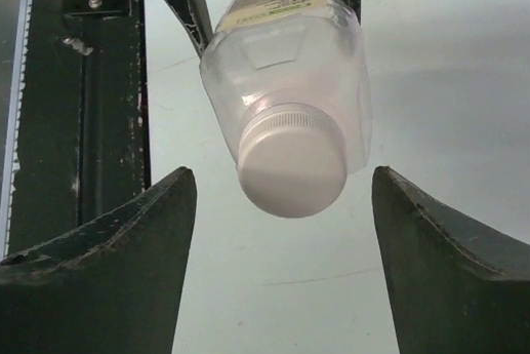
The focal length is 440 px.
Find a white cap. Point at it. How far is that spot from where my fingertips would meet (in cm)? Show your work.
Where the fingertips would meet: pixel (282, 176), depth: about 14.9 cm
White cap: pixel (291, 143), depth: about 15.0 cm
Forward = object depth - fingertip depth = 15.0 - 14.9 = 0.1 cm
Right of the fingertips: about 0.3 cm
Down from the fingertips: about -1.1 cm
Total distance = sqrt(forward^2 + right^2 + down^2) = sqrt(0.1^2 + 0.3^2 + (-1.1)^2) = 1.1 cm
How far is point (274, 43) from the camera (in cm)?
18.6
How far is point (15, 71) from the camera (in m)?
0.455
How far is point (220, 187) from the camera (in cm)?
43.8
